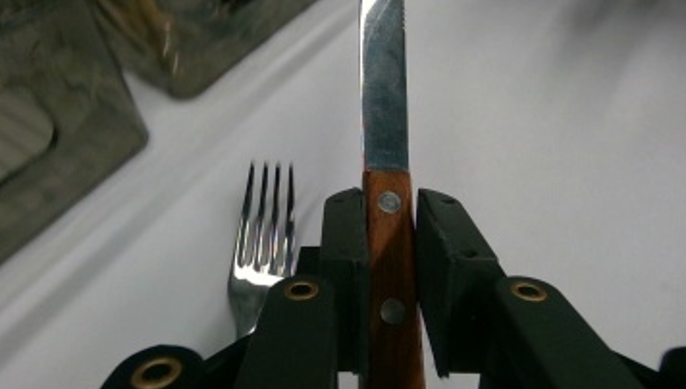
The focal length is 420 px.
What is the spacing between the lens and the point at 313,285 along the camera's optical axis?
0.071 metres

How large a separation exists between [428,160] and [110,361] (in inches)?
6.10

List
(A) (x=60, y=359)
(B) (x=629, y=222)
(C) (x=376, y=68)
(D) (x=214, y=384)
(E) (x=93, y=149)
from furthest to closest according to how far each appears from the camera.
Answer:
1. (B) (x=629, y=222)
2. (E) (x=93, y=149)
3. (A) (x=60, y=359)
4. (C) (x=376, y=68)
5. (D) (x=214, y=384)

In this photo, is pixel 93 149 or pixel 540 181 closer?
pixel 93 149

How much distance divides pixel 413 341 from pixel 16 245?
6.27 inches

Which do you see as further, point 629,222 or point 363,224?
point 629,222

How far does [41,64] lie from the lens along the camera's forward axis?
13.7 cm

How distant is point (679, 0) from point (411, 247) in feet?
1.141

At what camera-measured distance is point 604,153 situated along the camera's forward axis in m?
0.214

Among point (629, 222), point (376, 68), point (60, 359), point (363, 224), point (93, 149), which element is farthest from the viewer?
point (629, 222)

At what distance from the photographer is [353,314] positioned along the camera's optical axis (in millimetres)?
76

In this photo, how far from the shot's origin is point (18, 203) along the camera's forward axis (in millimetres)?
154

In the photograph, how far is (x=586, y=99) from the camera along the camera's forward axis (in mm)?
236

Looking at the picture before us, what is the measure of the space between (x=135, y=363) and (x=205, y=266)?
0.112m

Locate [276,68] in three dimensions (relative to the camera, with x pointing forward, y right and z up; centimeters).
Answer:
(23.3, -3.7, 7.0)

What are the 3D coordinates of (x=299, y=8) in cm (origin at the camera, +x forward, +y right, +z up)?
(25.6, -2.6, 11.3)

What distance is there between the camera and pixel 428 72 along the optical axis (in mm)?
240

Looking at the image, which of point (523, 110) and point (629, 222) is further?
point (523, 110)

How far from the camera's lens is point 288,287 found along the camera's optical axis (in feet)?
0.232

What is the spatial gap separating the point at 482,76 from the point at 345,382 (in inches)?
7.24

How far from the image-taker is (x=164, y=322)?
0.505 feet

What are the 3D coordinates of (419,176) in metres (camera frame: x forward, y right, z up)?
(0.199, 0.036, 0.009)

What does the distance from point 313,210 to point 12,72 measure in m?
0.113
